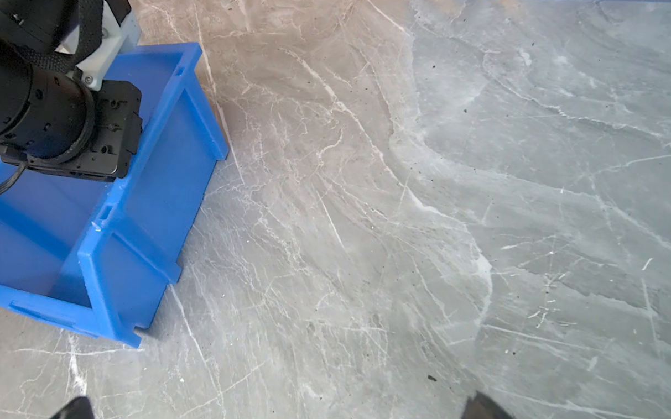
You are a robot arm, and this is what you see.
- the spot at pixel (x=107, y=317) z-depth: 9.6 inches
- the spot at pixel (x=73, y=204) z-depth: 14.1 inches
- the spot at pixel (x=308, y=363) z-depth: 11.3 inches
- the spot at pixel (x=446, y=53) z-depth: 17.4 inches
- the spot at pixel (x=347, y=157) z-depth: 15.1 inches
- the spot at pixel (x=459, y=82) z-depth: 16.4 inches
